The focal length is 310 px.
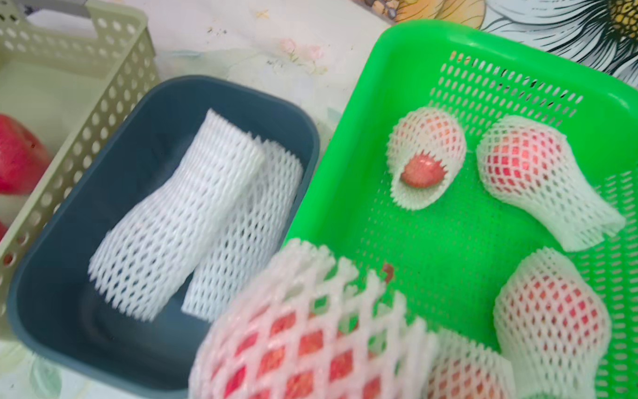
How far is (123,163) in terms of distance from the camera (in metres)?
0.271

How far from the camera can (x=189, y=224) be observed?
213 mm

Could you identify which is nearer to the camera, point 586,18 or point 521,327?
point 521,327

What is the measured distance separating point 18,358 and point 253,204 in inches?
8.35

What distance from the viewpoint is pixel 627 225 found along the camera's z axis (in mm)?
265

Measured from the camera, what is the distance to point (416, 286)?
0.929 feet

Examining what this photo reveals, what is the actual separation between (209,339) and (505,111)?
362 mm

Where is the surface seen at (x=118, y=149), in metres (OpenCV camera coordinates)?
(-0.169, -0.038, 0.263)

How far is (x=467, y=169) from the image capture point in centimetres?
35.6

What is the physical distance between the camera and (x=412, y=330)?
3.19 inches

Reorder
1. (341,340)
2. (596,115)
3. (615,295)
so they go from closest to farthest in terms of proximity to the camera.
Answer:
(341,340), (615,295), (596,115)

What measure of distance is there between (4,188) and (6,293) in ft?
0.380

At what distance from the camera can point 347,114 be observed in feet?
0.826

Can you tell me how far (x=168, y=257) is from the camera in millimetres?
211

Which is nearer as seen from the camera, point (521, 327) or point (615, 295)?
point (521, 327)

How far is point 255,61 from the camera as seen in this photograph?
16.47 inches

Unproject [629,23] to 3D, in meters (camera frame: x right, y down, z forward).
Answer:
(0.328, -0.172, 0.366)

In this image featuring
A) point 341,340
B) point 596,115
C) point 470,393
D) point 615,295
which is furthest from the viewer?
point 596,115

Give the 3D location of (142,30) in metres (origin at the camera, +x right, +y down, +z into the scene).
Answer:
(-0.163, -0.142, 0.296)

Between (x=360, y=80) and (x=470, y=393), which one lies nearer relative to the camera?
(x=470, y=393)

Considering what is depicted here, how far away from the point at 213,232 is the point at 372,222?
0.156m

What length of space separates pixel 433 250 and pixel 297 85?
24.5 cm

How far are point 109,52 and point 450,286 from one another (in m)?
0.413
